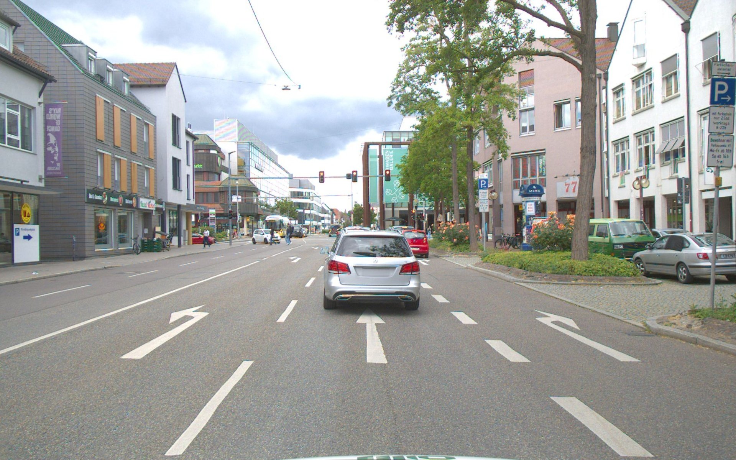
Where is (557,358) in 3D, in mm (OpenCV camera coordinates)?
(2213, 1520, 7482)

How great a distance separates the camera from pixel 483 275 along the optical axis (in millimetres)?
21028

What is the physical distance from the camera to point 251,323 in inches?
390

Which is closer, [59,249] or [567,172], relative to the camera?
[59,249]

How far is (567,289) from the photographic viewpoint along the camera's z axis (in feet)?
52.0

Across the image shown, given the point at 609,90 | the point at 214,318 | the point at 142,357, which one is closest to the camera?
the point at 142,357

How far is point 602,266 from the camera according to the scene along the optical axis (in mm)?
18022

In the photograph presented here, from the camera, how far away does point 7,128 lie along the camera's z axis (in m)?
25.0

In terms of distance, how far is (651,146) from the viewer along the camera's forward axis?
3713cm

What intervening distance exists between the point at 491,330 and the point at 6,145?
23001mm

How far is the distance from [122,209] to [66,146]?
19.0 ft

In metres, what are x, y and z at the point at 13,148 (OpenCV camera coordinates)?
(-15.76, -3.23, 27.08)

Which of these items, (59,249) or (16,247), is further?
(59,249)

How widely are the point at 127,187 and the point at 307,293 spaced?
2615 cm

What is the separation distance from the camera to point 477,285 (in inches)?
680

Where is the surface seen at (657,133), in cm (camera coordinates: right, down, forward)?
(1649, -517, 3602)

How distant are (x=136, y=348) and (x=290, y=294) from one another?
6.44m

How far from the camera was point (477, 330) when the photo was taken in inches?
375

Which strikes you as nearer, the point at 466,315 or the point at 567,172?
the point at 466,315

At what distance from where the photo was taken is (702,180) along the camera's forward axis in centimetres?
3165

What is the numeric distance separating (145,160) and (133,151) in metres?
2.12

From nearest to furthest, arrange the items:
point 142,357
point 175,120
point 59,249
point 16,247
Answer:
point 142,357 < point 16,247 < point 59,249 < point 175,120

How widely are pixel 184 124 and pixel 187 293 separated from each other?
128 ft
